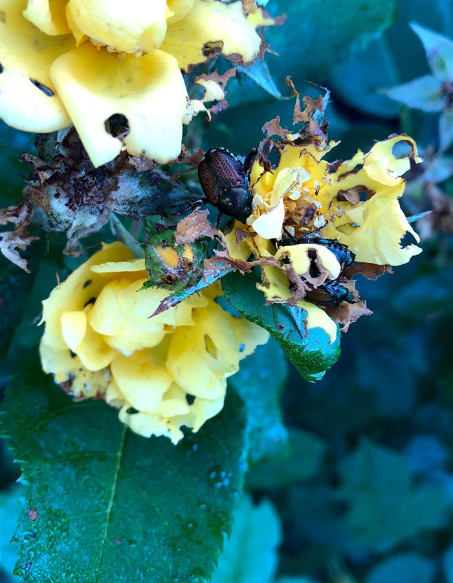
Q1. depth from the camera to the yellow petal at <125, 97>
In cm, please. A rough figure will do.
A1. That's 14 centimetres.

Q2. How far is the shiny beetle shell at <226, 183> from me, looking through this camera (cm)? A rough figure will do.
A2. I'd say 15 centimetres.

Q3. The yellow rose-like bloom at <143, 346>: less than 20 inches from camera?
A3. yep

